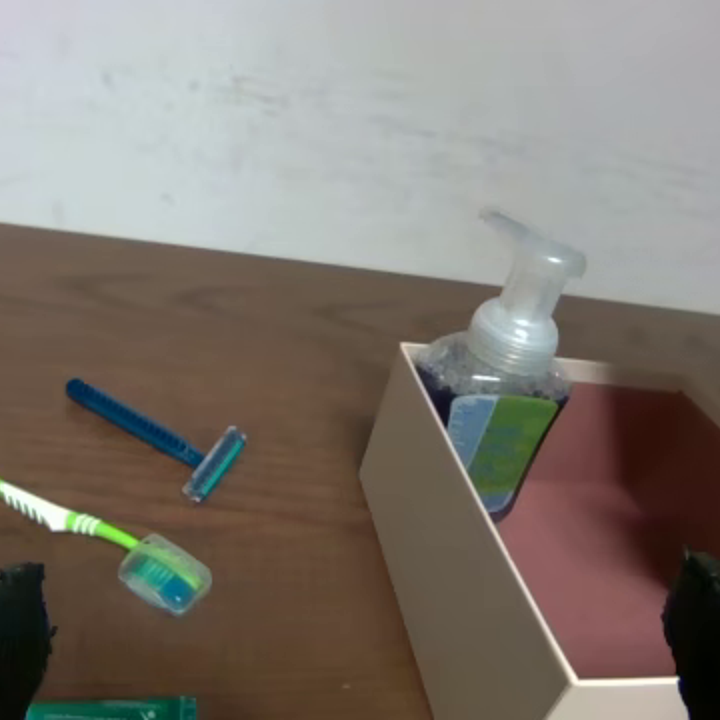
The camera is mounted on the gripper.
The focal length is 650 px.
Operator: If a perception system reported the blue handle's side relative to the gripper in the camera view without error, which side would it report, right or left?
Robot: left
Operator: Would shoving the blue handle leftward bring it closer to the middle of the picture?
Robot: no
